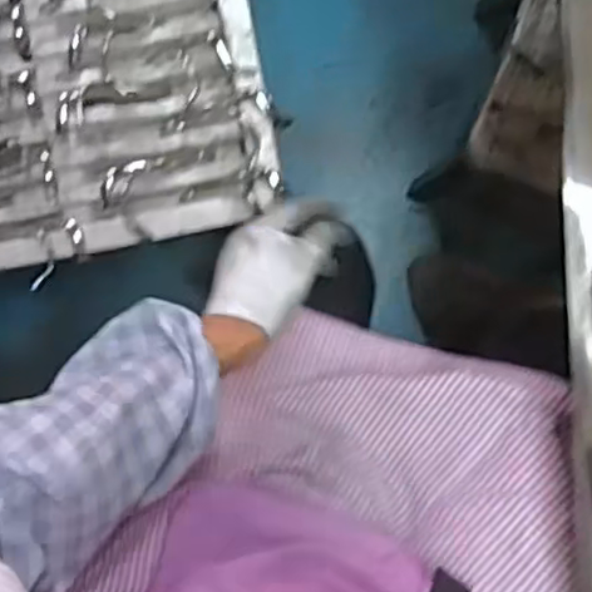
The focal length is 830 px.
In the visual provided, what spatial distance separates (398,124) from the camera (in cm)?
133.7

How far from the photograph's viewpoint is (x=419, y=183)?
1296mm

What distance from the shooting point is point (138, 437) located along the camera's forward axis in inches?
18.72

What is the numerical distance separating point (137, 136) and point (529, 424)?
16.88 inches

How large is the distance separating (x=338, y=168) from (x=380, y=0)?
0.272 m

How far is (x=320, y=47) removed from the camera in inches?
52.18

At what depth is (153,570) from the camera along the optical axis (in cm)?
54.0

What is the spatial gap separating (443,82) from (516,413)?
0.836 m

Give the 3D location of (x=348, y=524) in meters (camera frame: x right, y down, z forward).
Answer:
(0.033, 0.152, 0.566)

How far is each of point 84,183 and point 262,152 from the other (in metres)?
0.170

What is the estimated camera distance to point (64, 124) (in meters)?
0.736

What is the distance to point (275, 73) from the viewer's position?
1.331m

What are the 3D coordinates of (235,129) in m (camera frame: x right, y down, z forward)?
(-0.060, -0.159, 0.778)

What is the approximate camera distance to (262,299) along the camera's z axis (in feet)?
1.785

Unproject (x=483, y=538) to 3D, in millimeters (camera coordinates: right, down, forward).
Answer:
(126, 165, 592)

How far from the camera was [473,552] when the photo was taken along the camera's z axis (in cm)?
59.0

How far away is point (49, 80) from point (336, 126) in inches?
26.45
